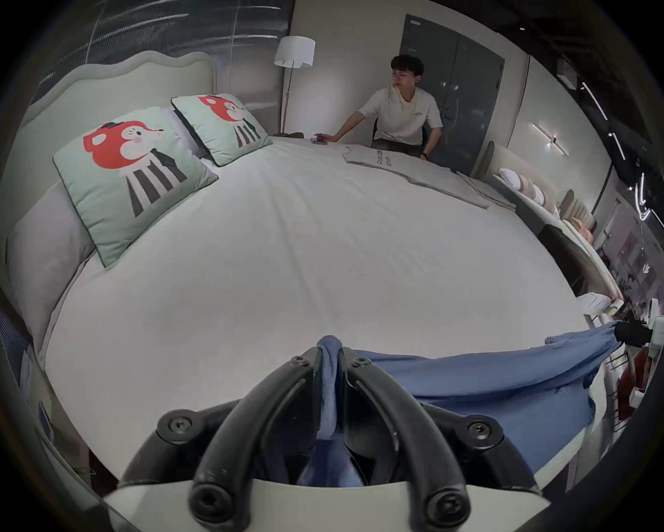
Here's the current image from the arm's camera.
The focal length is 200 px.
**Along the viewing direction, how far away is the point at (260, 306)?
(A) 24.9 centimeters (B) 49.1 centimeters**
A

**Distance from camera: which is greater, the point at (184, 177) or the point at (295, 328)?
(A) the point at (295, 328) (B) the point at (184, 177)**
B

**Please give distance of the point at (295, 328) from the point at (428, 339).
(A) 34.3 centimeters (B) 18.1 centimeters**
B

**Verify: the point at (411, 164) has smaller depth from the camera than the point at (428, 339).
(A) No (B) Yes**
A

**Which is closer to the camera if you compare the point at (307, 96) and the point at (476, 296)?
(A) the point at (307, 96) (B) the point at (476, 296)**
B

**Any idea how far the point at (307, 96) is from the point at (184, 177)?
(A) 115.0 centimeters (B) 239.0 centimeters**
B

